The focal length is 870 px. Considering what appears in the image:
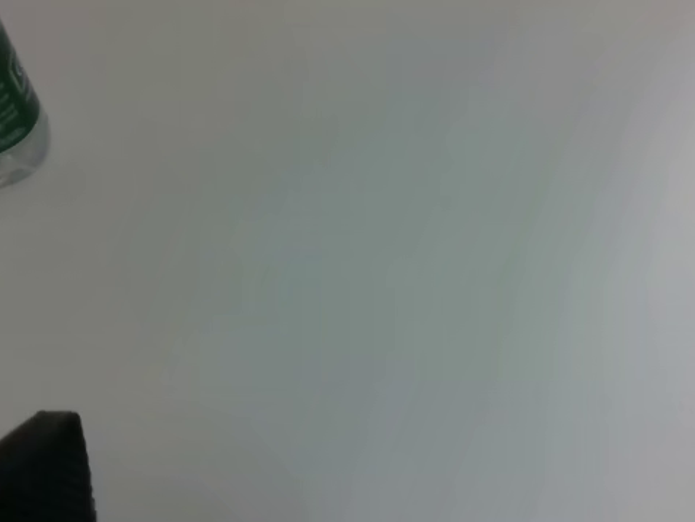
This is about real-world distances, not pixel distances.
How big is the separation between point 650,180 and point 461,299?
12.1 cm

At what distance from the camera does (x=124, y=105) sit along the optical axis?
0.441 m

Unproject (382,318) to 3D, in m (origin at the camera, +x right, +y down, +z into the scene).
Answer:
(0.015, 0.025, 0.379)

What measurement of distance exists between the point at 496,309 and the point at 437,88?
0.135 m

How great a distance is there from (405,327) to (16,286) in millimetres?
166

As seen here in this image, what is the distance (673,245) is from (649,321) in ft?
0.150

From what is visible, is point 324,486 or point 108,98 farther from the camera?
point 108,98

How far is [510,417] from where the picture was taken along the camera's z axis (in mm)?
354

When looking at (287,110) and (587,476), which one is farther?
(287,110)

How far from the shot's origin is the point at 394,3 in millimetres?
494

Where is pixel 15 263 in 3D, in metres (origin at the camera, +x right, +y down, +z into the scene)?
(-0.143, 0.001, 0.388)

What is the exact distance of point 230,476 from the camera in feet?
1.109

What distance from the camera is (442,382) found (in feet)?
1.189

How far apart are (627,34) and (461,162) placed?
0.139 metres

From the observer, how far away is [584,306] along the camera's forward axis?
0.385 metres

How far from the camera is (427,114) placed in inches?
17.58

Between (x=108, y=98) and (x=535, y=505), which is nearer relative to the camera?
(x=535, y=505)

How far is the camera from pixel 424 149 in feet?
1.422

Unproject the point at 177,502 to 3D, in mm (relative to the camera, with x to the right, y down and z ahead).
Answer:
(-64, 90, 332)

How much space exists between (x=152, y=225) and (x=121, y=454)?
0.353 ft

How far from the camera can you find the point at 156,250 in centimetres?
39.3
